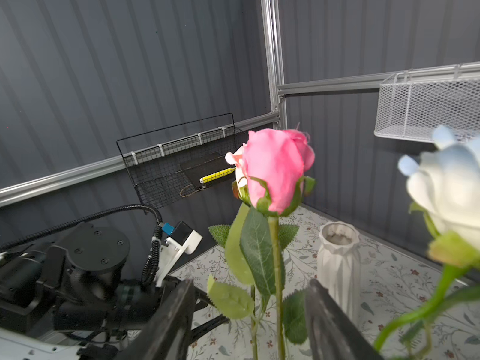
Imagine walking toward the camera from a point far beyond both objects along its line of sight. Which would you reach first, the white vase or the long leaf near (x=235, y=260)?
the white vase
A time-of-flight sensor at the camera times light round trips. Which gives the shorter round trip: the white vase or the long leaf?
the long leaf
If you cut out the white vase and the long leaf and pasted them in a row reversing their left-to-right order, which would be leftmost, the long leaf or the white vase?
the white vase
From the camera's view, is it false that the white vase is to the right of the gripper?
no
